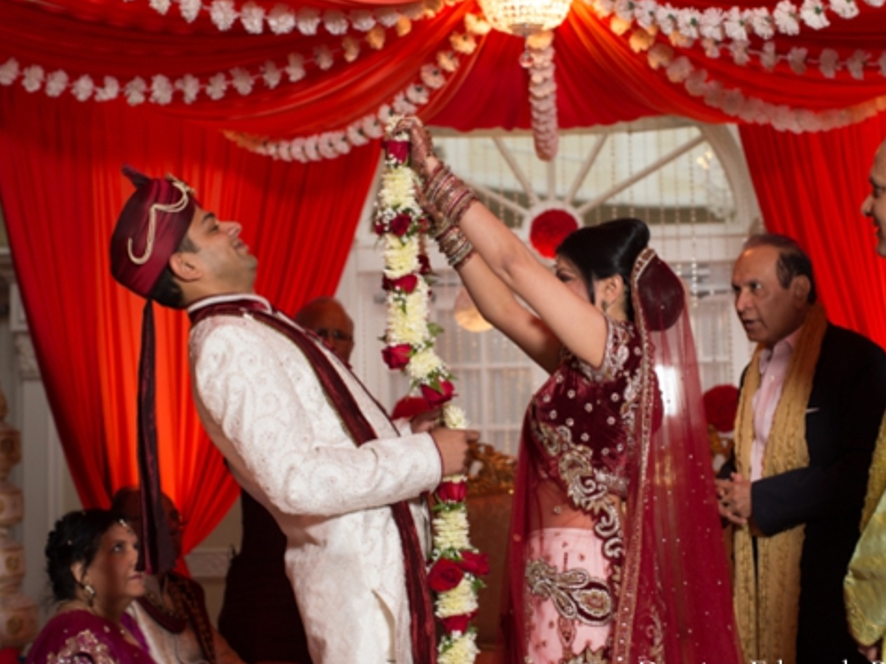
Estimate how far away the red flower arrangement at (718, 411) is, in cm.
524.2
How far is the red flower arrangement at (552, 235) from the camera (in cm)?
617.2
